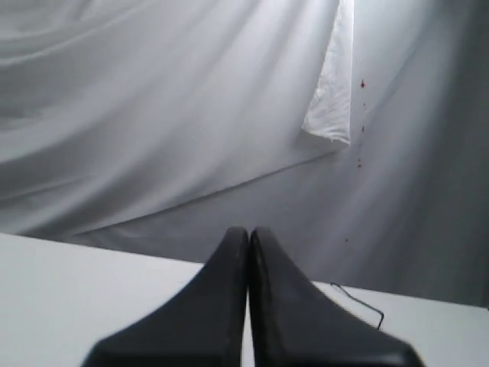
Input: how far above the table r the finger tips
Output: To bring its tips level with the table, the hand must descend 26.8 cm.
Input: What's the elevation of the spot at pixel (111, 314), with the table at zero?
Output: Measured up from the table, the spot at pixel (111, 314) is at 0.0 cm.
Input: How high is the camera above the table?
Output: The lens's height over the table is 32.1 cm.
